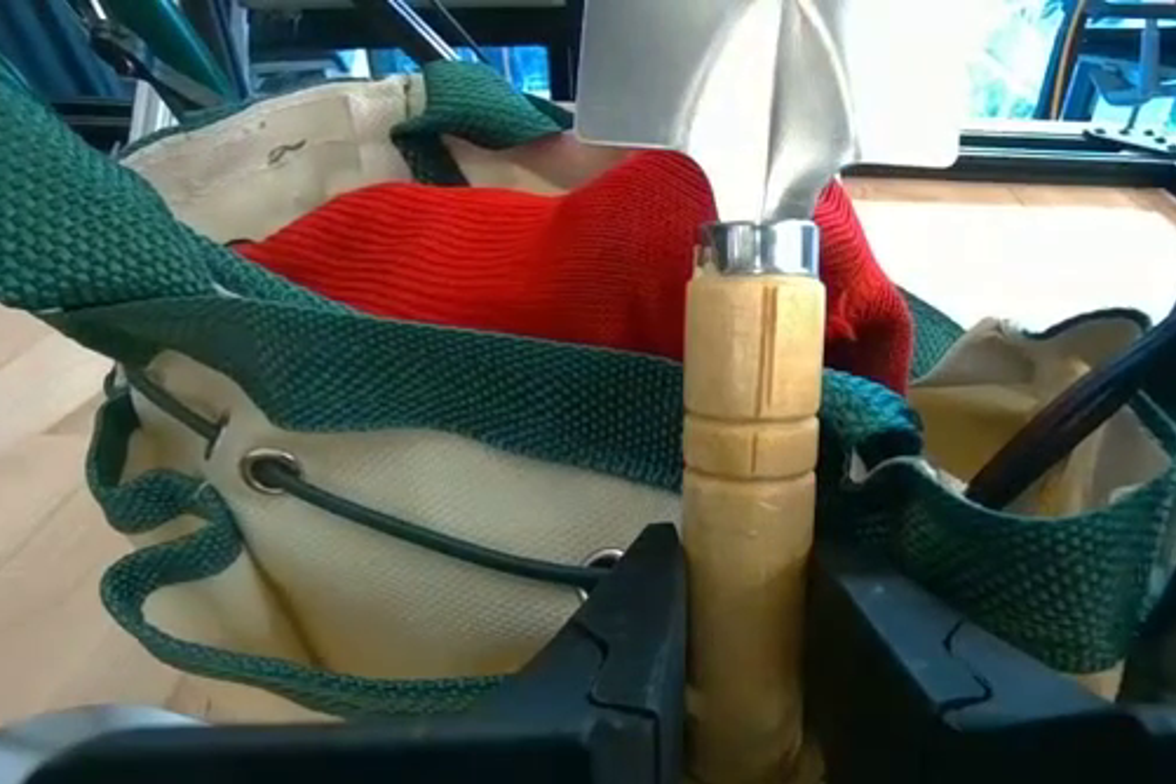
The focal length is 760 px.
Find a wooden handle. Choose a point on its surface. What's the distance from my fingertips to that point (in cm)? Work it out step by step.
Where the fingertips would meet: pixel (752, 549), depth ≈ 10.9 cm
Wooden handle: pixel (754, 315), depth ≈ 8.5 cm
Ahead = object depth - fingertip depth = 8.5 - 10.9 = -2.4 cm
Right of the fingertips ≈ -0.2 cm
Down from the fingertips ≈ -3.0 cm
Distance = sqrt(ahead^2 + right^2 + down^2) = sqrt((-2.4)^2 + (-0.2)^2 + (-3.0)^2) = 3.8 cm
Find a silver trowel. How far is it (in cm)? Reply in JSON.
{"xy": [792, 90], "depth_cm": 8.4}
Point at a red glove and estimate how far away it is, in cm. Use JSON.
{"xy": [562, 268], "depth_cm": 13.1}
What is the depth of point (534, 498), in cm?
11.7
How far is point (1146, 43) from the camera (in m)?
2.48
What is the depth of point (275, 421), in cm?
12.1
